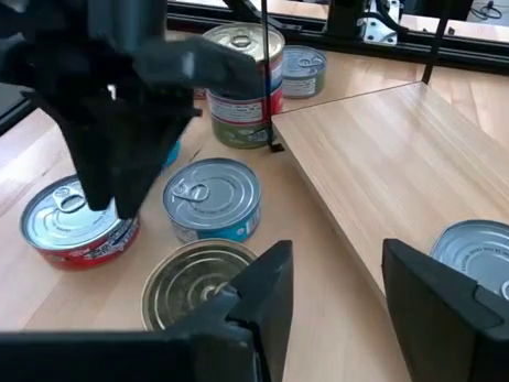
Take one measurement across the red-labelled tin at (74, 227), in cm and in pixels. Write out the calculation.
Real span ≈ 8.8 cm
Opposite edges: (33, 199), (115, 256)
Span in pixels = √((115 - 33)² + (256 - 199)²) = 100 px
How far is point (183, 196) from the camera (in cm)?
31.3
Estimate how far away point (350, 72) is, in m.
0.541
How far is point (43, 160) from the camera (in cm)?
38.6
